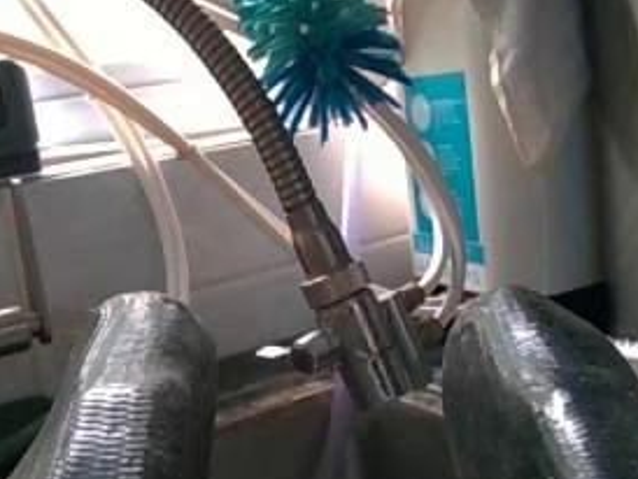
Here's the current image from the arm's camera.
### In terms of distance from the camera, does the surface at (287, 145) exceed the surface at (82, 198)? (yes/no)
no

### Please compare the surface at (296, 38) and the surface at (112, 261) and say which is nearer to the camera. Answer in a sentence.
Checking the surface at (296, 38) against the surface at (112, 261), the one with less depth is the surface at (296, 38).

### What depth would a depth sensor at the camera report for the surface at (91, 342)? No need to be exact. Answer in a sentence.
The distance from the camera to the surface at (91, 342) is 9 cm.

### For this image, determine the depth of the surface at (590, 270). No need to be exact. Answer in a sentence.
From the look of it, the surface at (590, 270) is 47 cm from the camera.

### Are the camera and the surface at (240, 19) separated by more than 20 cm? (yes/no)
yes

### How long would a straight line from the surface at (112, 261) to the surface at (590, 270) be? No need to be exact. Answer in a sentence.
In the real scene, the surface at (112, 261) and the surface at (590, 270) are separated by 24 cm, point to point.

